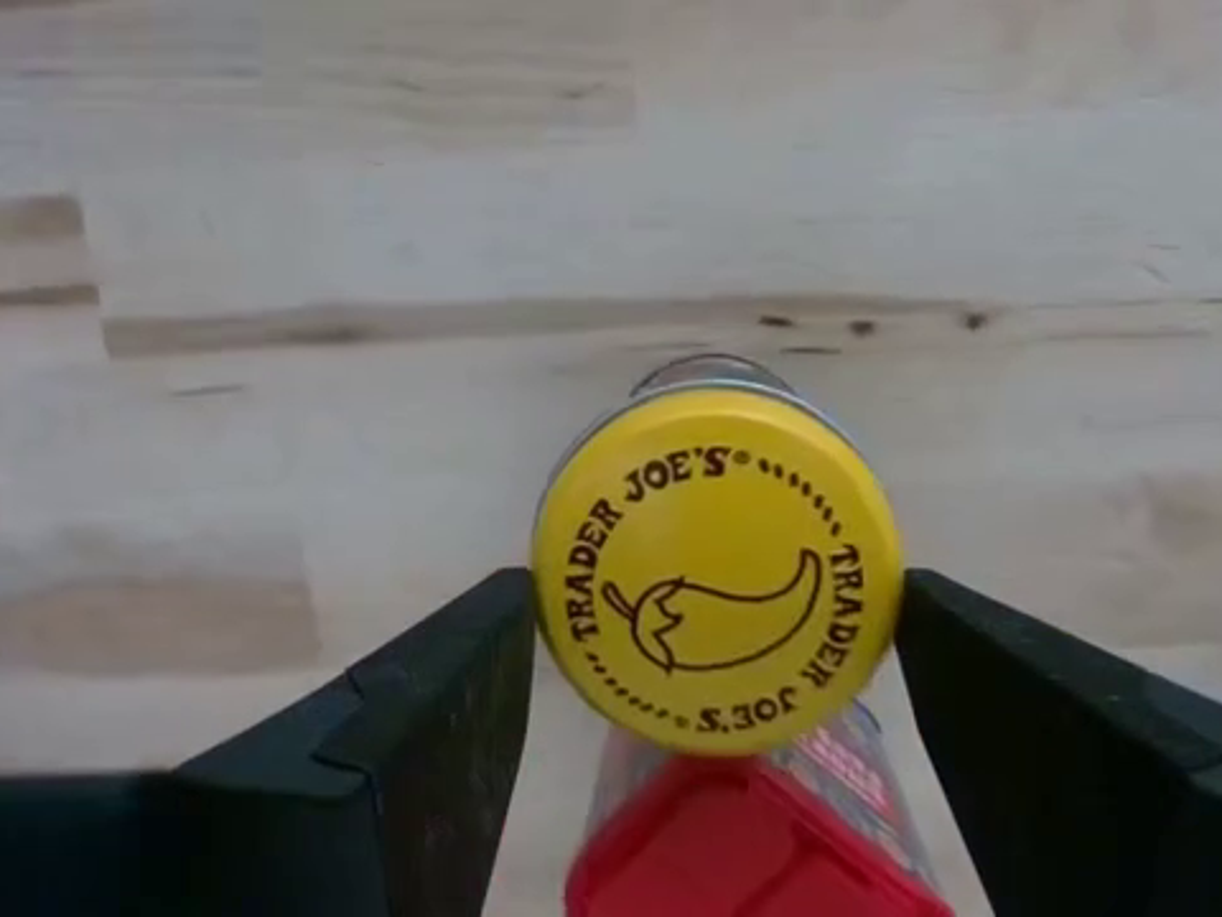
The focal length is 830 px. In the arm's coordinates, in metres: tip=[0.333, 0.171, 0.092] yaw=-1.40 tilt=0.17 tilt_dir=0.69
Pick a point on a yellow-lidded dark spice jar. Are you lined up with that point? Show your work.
Yellow-lidded dark spice jar: at (716, 594)
Spot straight below the gripper: (725, 603)
Gap right in the picture ≈ -0.001 m
Gap up in the picture ≈ 0.004 m
Picture right, in the arm's axes = (cos(yaw), sin(yaw)) = (cos(-1.40), sin(-1.40)) = (0.170, -0.985)
Picture up, in the arm's axes = (-sin(yaw), cos(yaw)) = (0.985, 0.170)
Move = gap right × picture right + gap up × picture up = -0.001 × (0.170, -0.985) + 0.004 × (0.985, 0.170) = (0.004, 0.002) m
Goal = tip + move = (0.333, 0.171) + (0.004, 0.002) = (0.337, 0.173) m
Length of the move = √(0.004² + 0.002²) = 0.004 m
Lined up (within 0.02 m)? 0.004 < 0.02, so yes
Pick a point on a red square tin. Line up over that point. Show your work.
Red square tin: at (754, 854)
Spot straight below the gripper: (725, 603)
Gap right in the picture ≈ 0.007 m
Gap up in the picture ≈ -0.054 m
Picture right, in the arm's axes = (cos(yaw), sin(yaw)) = (cos(-1.40), sin(-1.40)) = (0.170, -0.985)
Picture up, in the arm's axes = (-sin(yaw), cos(yaw)) = (0.985, 0.170)
Move = gap right × picture right + gap up × picture up = 0.007 × (0.170, -0.985) + (-0.054) × (0.985, 0.170) = (-0.052, -0.016) m
Goal = tip + move = (0.333, 0.171) + (-0.052, -0.016) = (0.281, 0.155) m
Length of the move = √((-0.052)² + (-0.016)²) = 0.054 m
Already lined up (within 0.02 m)? 0.054 ≥ 0.02, so no
